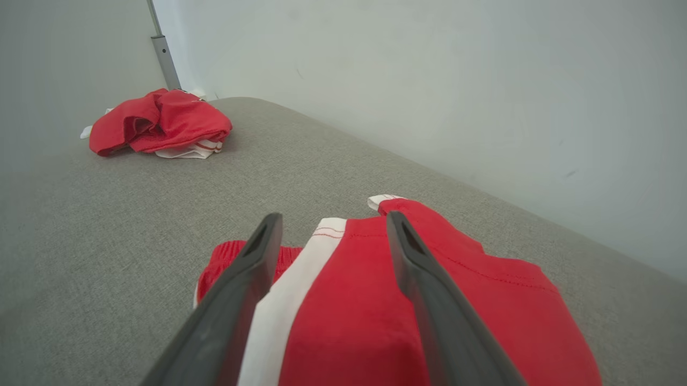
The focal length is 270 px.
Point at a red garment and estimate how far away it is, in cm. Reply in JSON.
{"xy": [161, 121], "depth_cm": 29.9}
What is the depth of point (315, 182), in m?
0.289
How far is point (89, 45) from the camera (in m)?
0.723
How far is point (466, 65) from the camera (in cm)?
38.7
